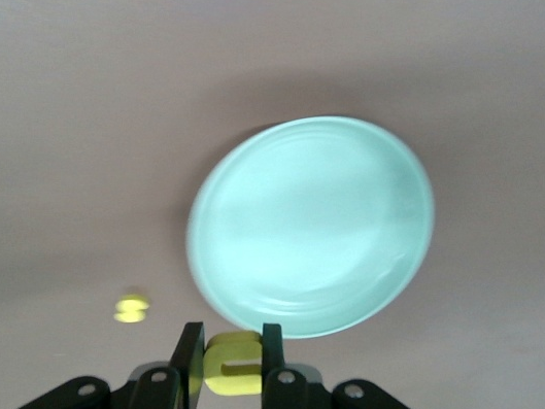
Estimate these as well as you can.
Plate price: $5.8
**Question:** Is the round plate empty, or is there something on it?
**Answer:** It's empty

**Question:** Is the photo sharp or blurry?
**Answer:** The photo is blurry, with soft edges on the objects.

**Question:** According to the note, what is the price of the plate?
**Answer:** $5.8

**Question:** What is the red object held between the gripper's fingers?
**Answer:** The held object is yellow, not red

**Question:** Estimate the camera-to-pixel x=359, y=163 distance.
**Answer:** 0.323 m

